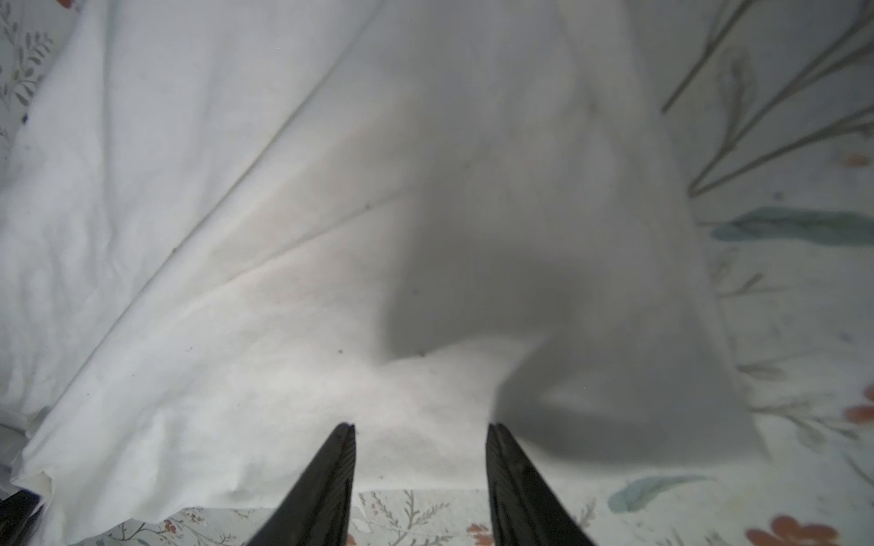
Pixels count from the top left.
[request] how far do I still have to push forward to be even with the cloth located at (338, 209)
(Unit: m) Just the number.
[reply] 0.040
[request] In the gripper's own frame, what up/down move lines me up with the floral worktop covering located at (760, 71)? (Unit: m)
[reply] 0.093 up
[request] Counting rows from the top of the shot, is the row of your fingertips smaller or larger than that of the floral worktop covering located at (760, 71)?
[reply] larger
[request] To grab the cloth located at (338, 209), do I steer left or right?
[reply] left
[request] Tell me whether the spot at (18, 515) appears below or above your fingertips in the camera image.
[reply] below
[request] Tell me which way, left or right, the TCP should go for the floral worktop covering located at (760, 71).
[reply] right
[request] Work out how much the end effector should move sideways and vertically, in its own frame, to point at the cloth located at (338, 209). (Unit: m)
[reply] 0.027 left and 0.057 up
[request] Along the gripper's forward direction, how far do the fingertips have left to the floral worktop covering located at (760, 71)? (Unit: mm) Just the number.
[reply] 11
